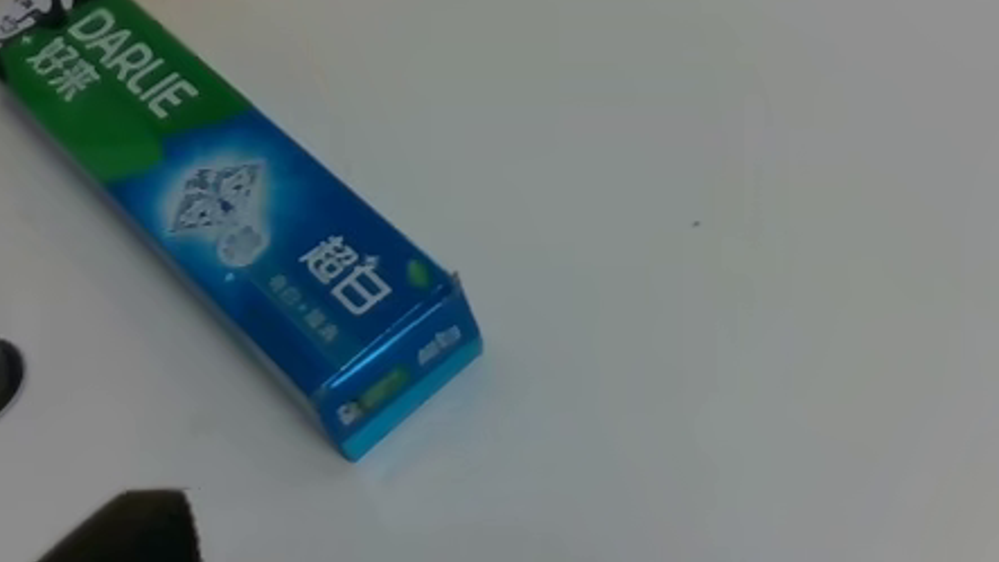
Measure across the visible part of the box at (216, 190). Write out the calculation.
Real size: about 5.5 cm
Edges: (156, 246), (280, 131)
Apparent size = sqrt((280 - 156)^2 + (246 - 131)^2) = 169 px
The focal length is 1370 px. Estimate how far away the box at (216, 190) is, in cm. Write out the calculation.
Distance = focal length * real size / apparent size = 1370 * 5.5 / 169 = 44.6 cm
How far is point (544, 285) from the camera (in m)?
0.461
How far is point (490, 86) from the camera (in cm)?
52.0
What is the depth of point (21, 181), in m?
0.522
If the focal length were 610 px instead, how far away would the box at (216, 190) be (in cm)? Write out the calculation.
Distance = focal length * real size / apparent size = 610 * 5.5 / 169 = 19.9 cm
